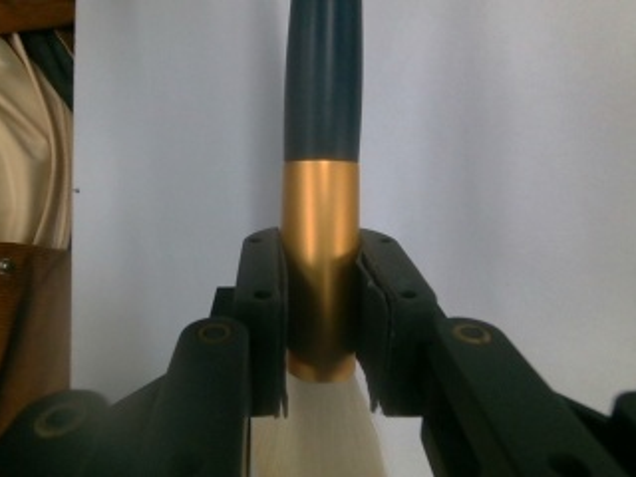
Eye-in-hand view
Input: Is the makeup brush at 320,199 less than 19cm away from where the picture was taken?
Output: Yep
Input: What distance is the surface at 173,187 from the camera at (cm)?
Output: About 18.1cm
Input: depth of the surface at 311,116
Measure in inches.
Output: About 3.1in
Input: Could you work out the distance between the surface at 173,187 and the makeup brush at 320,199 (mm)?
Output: About 120mm
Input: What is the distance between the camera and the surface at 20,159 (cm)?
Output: About 23.2cm
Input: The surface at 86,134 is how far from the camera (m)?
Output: About 0.184m
